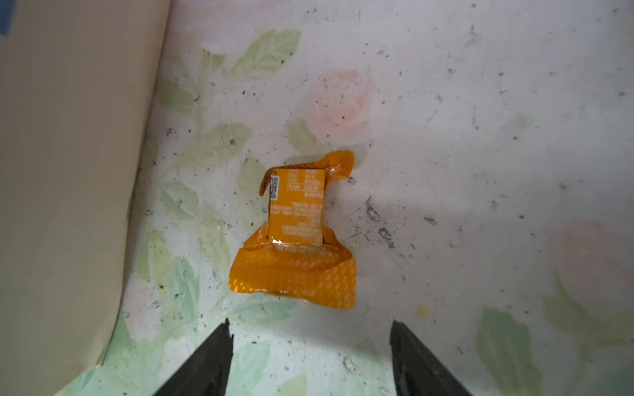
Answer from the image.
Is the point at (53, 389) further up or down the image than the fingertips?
down
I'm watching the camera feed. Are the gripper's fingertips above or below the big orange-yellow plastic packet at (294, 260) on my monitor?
below
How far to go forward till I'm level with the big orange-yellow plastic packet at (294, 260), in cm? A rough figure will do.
4
